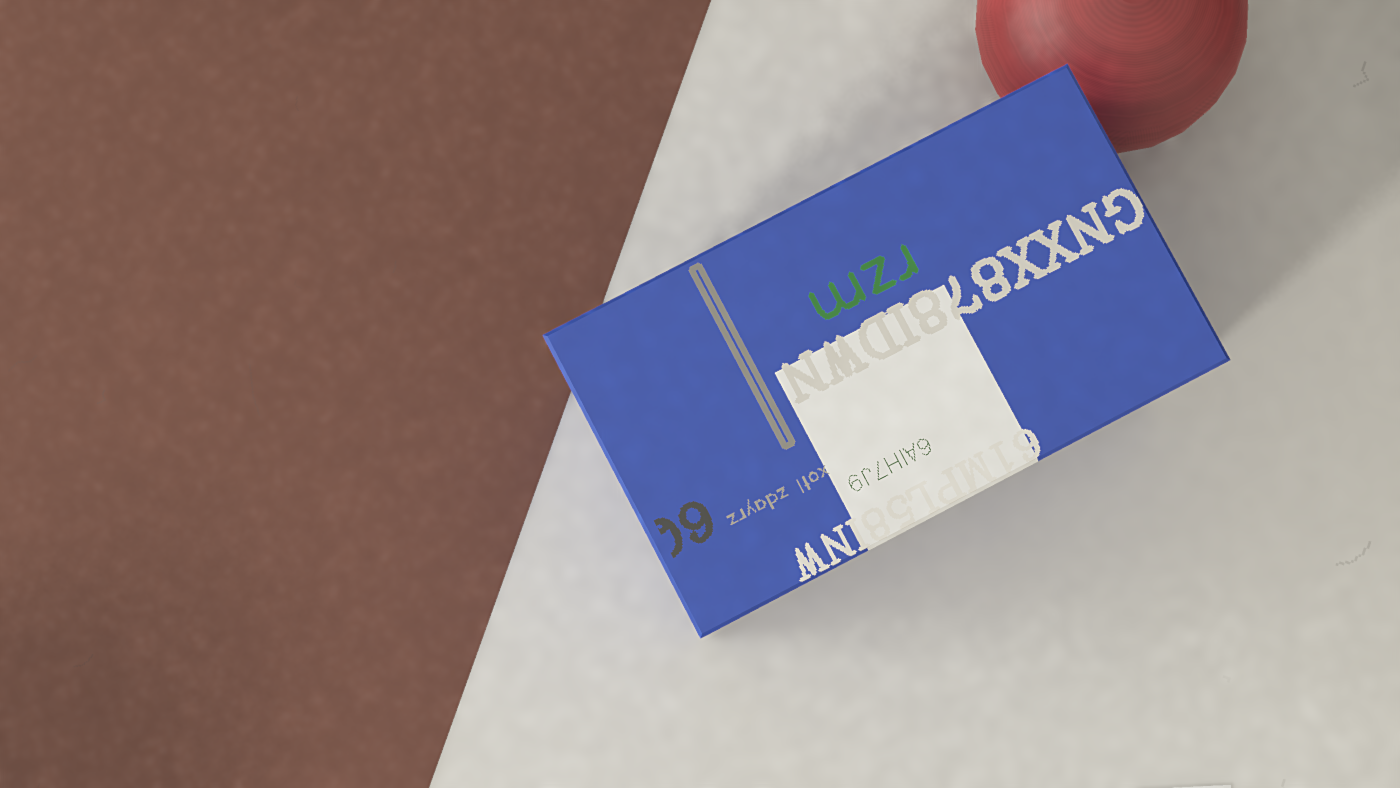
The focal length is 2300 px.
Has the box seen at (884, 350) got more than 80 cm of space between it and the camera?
No
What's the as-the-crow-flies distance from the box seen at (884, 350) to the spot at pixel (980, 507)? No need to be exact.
Approx. 10 cm
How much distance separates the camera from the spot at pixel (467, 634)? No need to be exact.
Approx. 55 cm
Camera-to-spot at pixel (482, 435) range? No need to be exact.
Approx. 56 cm
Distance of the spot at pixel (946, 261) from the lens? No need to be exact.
Approx. 47 cm
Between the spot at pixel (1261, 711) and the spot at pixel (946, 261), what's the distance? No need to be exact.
Approx. 15 cm
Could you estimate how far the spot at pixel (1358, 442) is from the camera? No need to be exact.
Approx. 56 cm
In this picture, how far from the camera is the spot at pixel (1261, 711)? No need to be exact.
Approx. 55 cm
